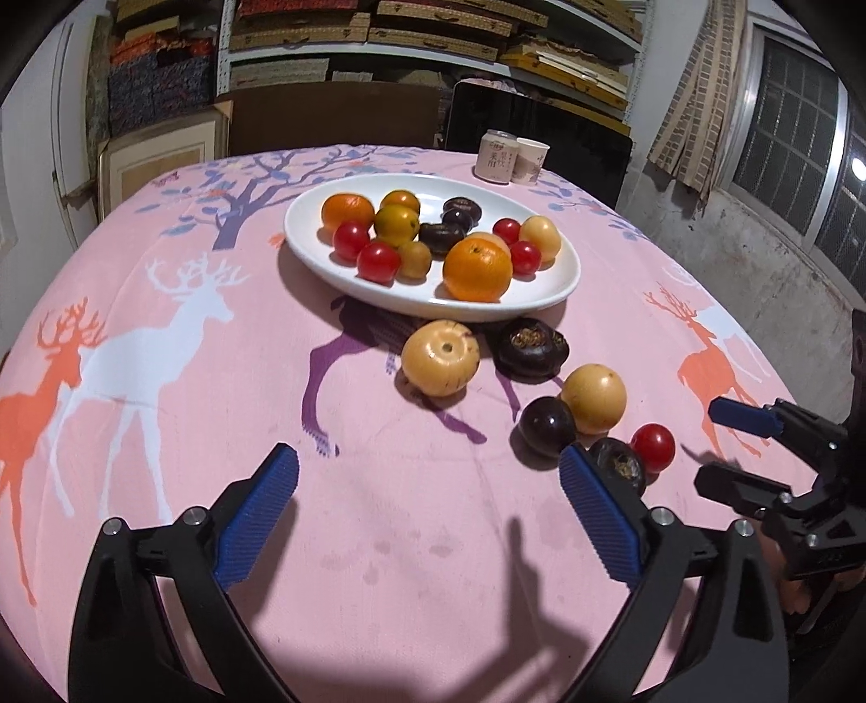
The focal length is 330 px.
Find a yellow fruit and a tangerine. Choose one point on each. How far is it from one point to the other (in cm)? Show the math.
Yellow fruit: at (594, 389), depth ~ 16.5 cm
Tangerine: at (476, 269), depth ~ 20.4 cm
Difference in the image plane ~ 9.4 cm
Depth difference = 20.4 - 16.5 = 3.9 cm
Straight-line distance = sqrt(difference in the image plane**2 + depth difference**2) = sqrt(9.4**2 + 3.9**2) = 10.2 cm
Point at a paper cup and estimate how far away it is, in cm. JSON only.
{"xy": [530, 157], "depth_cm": 49.3}
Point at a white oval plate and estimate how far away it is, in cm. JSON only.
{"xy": [371, 186], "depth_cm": 33.2}
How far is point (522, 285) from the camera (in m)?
0.265
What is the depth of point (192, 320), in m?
0.188
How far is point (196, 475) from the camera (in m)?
0.122
